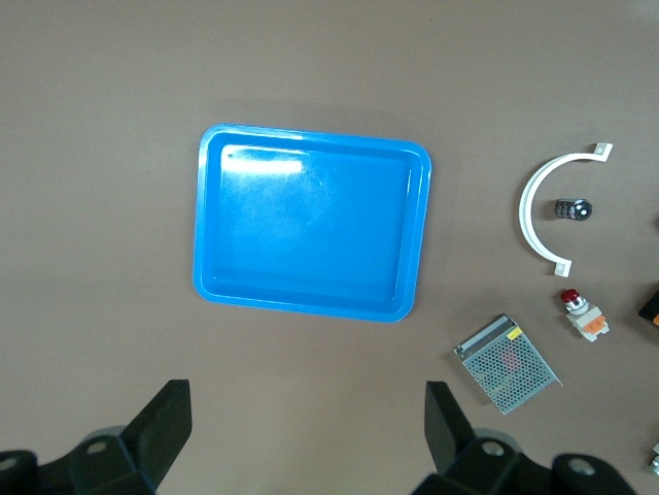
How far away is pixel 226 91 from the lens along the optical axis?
23.10 inches

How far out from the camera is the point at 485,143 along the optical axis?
22.97 inches

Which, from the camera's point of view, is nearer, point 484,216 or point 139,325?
point 484,216

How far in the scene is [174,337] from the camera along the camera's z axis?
65.0 cm

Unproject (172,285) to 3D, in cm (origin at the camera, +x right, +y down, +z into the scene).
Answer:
(-25.6, 5.3, 63.6)

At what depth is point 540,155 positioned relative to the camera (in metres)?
0.582

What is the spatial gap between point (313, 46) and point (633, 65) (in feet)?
1.487

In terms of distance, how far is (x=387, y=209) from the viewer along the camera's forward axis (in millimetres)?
603

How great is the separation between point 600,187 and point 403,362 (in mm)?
398

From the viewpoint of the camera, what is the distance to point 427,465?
66.8 cm

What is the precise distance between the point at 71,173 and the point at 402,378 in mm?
614

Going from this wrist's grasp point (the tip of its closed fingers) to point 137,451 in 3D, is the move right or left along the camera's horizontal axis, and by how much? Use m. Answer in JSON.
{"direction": "left", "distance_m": 0.045}

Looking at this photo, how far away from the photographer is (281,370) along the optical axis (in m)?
0.652

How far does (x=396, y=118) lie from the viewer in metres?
0.583

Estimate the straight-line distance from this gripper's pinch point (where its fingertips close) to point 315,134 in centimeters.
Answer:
46.1

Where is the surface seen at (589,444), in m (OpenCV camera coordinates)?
(0.423, 0.317, 0.651)

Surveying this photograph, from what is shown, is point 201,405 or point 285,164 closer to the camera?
point 285,164

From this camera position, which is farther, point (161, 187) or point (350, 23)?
point (161, 187)

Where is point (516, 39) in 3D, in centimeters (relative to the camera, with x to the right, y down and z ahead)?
(26.0, -30.0, 56.0)

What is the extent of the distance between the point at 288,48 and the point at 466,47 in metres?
0.255

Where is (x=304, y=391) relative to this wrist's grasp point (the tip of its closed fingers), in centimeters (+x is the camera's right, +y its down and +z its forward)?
(-3.7, 16.7, 49.1)

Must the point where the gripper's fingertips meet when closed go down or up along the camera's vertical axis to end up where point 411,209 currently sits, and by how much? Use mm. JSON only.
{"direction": "up", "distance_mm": 124}

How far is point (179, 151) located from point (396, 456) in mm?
605

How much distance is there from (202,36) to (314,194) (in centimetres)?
28.0

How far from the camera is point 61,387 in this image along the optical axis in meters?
0.672
